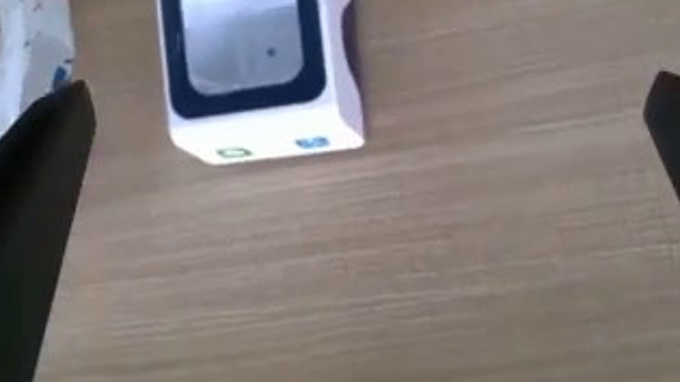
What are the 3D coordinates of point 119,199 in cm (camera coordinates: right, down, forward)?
(-13.0, 0.5, 41.3)

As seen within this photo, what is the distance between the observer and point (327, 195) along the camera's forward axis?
0.381 m

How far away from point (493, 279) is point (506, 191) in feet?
0.145

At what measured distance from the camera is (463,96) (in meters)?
0.370

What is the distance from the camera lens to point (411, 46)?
15.04 inches

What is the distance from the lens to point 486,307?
1.153 ft

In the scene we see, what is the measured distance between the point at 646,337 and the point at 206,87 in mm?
237

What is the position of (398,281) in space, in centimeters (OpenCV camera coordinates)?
(2.9, 4.5, 36.5)

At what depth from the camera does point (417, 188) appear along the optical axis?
0.369m

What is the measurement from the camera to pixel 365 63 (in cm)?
38.7

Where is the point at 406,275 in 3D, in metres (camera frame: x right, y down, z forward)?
(0.034, 0.042, 0.364)

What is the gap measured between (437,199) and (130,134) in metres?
0.187

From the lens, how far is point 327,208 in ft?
1.246

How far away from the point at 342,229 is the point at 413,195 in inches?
1.64

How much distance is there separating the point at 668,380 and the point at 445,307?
0.102 meters

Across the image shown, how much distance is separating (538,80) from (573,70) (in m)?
0.018

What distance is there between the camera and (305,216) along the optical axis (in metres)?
0.382

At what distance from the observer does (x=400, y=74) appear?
381 mm
